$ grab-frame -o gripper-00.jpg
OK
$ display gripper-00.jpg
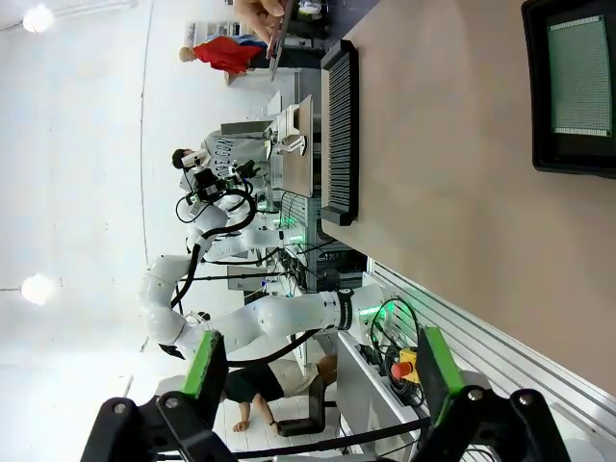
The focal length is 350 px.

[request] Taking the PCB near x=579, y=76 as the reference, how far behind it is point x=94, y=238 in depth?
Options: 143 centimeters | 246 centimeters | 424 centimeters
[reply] 424 centimeters
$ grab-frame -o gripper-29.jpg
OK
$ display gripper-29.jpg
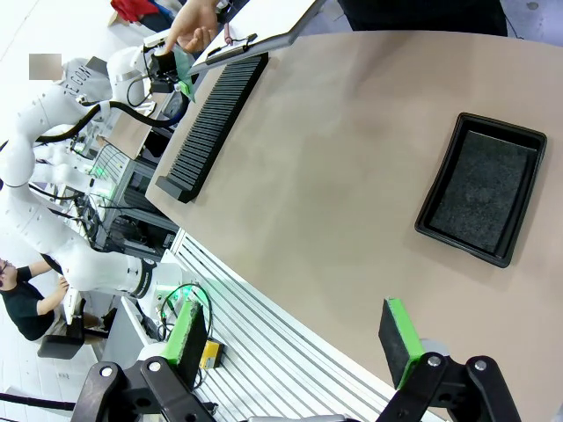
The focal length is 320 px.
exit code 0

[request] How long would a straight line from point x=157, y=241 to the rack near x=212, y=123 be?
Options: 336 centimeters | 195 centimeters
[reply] 195 centimeters
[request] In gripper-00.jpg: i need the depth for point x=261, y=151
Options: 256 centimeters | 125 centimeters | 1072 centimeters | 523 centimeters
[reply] 256 centimeters
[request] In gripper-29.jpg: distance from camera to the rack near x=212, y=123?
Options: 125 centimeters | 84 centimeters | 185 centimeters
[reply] 84 centimeters
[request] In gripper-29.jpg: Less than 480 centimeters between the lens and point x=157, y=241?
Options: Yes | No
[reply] Yes
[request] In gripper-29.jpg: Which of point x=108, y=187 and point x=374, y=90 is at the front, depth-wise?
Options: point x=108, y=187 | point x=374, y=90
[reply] point x=374, y=90
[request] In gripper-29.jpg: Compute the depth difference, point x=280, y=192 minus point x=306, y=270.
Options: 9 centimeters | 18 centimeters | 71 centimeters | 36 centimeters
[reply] 9 centimeters
